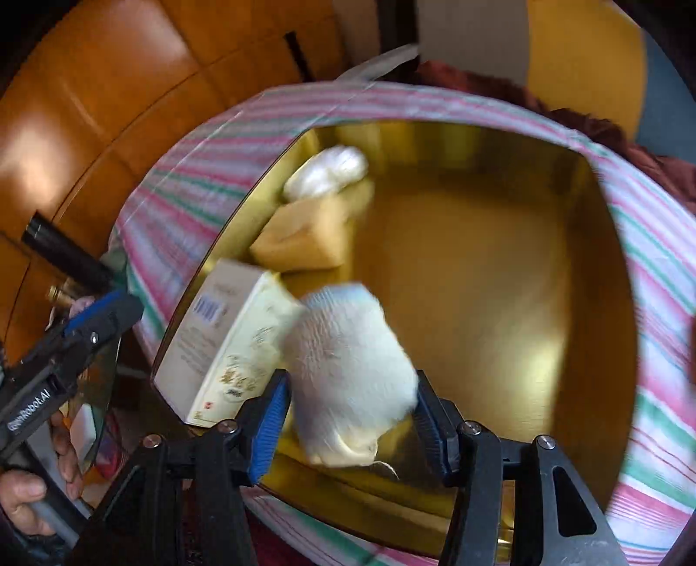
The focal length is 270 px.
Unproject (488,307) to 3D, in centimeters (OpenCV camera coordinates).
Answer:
(9.3, 0.2, 15.7)

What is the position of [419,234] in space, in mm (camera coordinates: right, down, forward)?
(56, -54, 195)

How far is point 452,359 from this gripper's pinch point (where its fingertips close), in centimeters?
6.6

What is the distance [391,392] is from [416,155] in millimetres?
221

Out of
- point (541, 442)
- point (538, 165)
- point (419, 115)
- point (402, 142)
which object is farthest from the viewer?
point (419, 115)

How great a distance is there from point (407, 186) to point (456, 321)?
5.22 inches

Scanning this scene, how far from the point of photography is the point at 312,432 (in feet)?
0.32

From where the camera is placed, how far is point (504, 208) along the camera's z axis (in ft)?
0.61

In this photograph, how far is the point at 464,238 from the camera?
0.18 metres

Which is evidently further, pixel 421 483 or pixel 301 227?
pixel 301 227

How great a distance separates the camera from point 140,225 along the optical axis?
372 millimetres

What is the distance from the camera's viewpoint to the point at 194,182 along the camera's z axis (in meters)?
0.36

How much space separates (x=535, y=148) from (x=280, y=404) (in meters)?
0.26

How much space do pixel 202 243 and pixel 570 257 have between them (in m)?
0.36

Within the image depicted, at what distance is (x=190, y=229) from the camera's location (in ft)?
0.97

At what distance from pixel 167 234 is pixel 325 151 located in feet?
0.85

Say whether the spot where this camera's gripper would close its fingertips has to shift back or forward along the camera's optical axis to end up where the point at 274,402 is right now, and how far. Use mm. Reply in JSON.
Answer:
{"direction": "back", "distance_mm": 33}

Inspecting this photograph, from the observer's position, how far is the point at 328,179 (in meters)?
0.22

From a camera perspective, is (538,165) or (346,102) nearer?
(538,165)

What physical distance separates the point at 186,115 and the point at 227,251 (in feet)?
2.62

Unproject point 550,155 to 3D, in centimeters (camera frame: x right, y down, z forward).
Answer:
(17.3, -12.6, 15.0)

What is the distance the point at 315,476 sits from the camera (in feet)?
0.44

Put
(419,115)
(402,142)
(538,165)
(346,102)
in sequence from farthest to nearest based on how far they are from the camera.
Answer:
(346,102) → (419,115) → (402,142) → (538,165)

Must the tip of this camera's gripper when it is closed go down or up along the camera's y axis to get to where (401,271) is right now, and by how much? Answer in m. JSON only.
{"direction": "up", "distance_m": 0.059}

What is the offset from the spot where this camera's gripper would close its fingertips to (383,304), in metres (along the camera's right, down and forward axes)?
(0.023, -0.037, 0.049)

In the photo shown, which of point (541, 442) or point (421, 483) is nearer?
point (541, 442)

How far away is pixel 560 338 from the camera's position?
0.13 metres
